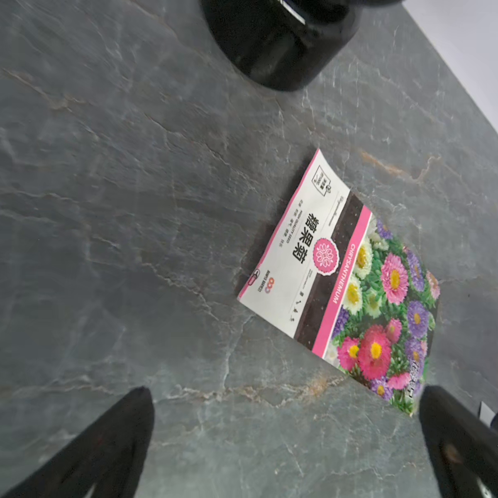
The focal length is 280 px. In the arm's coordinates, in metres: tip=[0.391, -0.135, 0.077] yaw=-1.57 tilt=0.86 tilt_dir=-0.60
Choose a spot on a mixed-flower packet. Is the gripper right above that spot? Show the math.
Mixed-flower packet: pixel (339, 284)
Spot straight below the gripper: (216, 371)
Error right in the image ≈ 0.087 m
Error up in the image ≈ 0.046 m
Image right, in the arm's axes = (cos(yaw), sin(yaw)) = (cos(-1.57), sin(-1.57)) = (0.001, -1.000)
Image up, in the arm's axes = (-sin(yaw), cos(yaw)) = (1.000, 0.001)
Move = error right · image right + error up · image up = 0.087 · (0.001, -1.000) + 0.046 · (1.000, 0.001) = (0.046, -0.087) m
Goal = tip + move = (0.391, -0.135) + (0.046, -0.087) = (0.437, -0.222) m
Distance to move = √(0.046² + (-0.087)²) = 0.098 m
Lined up (within 0.02 m)? 0.098 ≥ 0.02, so no
